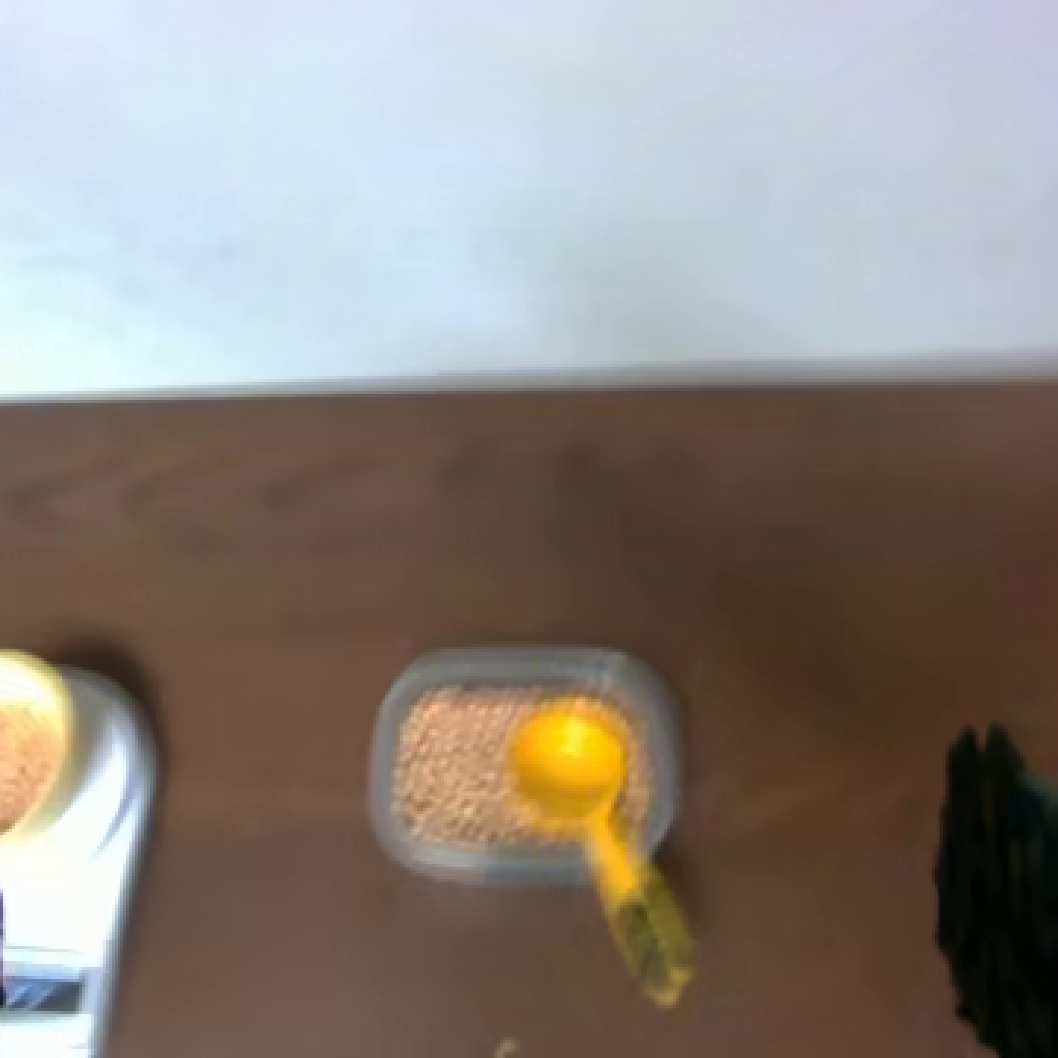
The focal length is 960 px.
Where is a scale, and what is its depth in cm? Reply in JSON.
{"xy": [63, 877], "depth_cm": 54.5}
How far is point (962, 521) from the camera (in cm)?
65.9
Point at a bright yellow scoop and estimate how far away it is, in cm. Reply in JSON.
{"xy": [571, 750], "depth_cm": 52.6}
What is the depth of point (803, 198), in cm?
62.1
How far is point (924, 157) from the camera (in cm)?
59.5
